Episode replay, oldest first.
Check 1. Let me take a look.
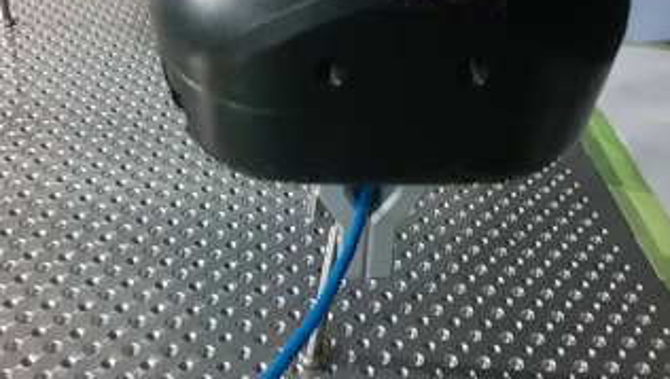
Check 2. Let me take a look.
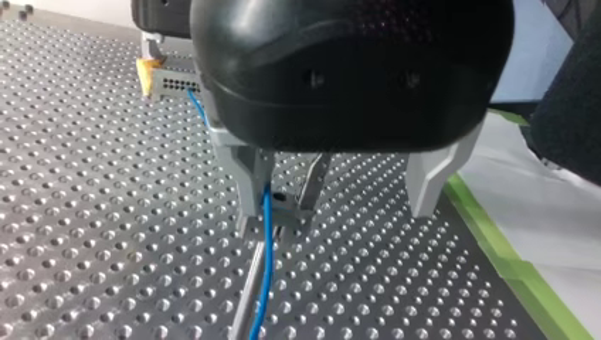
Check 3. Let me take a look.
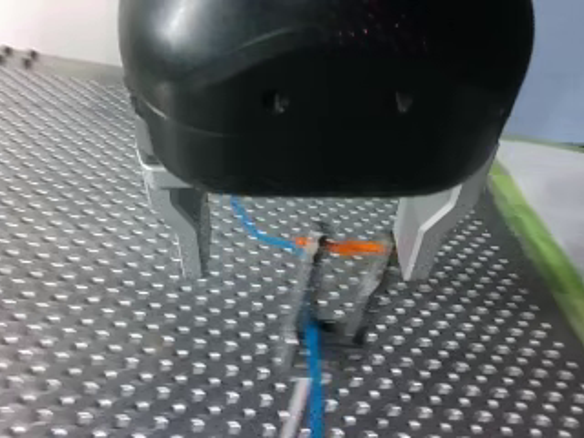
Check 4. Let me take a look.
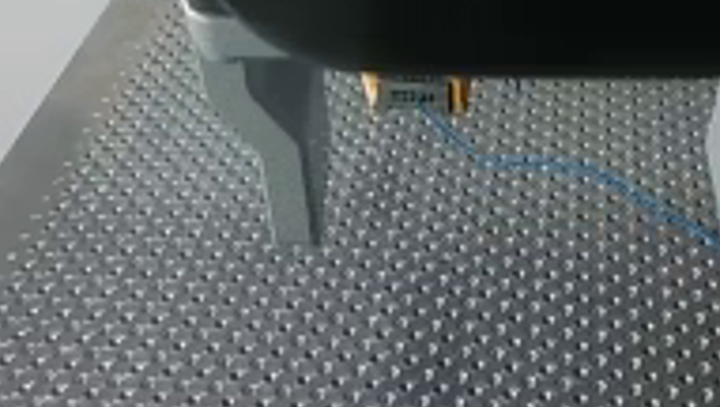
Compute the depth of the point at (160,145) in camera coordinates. I'd say 86.4 cm.
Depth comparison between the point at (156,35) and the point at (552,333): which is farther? The point at (156,35).
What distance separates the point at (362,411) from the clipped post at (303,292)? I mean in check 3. Straight line: 17.9 cm.
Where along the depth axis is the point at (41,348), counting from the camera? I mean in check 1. Roughly 33.5 cm from the viewpoint.
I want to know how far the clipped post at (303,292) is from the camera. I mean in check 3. It's about 18.9 cm away.
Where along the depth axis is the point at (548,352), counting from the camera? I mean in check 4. About 67.7 cm.
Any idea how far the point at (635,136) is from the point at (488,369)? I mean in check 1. That's roughly 37.2 cm.
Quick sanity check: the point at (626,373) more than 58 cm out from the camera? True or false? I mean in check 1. false
